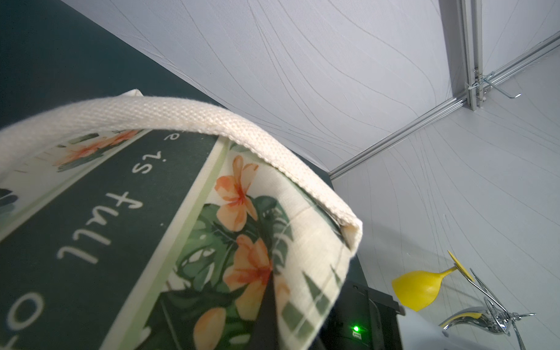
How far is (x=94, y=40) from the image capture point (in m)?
0.358

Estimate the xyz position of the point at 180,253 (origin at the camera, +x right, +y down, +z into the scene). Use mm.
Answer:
(-45, 33, 93)

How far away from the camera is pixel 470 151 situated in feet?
2.233

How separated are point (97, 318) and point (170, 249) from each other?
1.21 inches

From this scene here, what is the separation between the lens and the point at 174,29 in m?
0.415

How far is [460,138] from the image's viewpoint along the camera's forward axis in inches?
27.95

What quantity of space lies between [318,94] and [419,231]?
555 mm

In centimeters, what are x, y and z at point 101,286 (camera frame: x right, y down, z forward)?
(-7.0, 4.1, 8.2)

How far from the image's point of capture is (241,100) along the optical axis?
22.74 inches

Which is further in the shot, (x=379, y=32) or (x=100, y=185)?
(x=379, y=32)

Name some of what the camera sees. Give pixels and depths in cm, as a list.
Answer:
- printed cloth [118, 244]: 9.0 cm

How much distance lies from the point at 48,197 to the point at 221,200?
0.079m

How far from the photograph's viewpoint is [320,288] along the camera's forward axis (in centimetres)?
6.9

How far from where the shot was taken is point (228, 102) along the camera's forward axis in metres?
0.578

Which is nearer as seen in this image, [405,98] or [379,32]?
[379,32]

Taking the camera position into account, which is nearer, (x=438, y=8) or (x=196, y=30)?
(x=196, y=30)

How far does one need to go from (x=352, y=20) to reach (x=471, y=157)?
588 millimetres

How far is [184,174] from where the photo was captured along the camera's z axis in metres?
0.108
